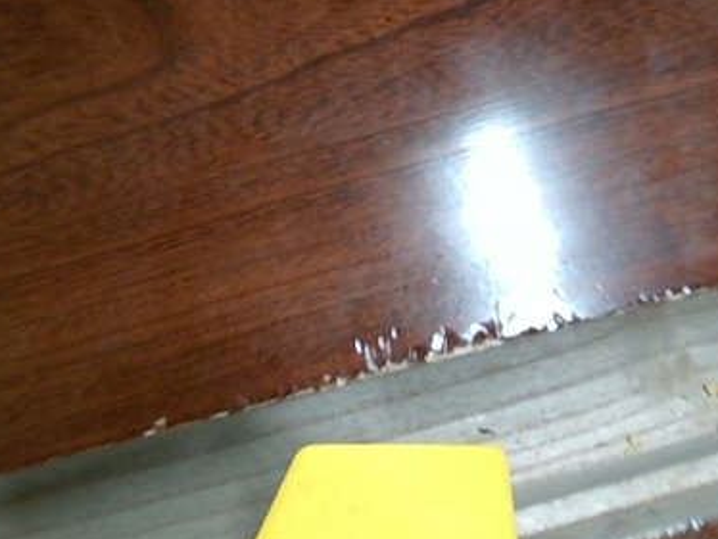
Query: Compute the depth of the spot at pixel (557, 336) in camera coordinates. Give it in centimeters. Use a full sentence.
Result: Looking through the camera, the spot at pixel (557, 336) is about 28.4 centimeters away.
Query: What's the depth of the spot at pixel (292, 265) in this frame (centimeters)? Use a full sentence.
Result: Along the camera's viewing axis, the spot at pixel (292, 265) is 19.9 centimeters out.
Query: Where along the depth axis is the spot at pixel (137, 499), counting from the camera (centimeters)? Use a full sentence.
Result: Measured from the camera, the spot at pixel (137, 499) is 28.4 centimeters away.
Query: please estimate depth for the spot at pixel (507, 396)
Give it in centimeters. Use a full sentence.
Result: The spot at pixel (507, 396) has a depth from the camera of 28.0 centimeters.
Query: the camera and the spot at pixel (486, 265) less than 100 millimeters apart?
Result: no
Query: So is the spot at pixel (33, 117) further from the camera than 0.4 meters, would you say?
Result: no
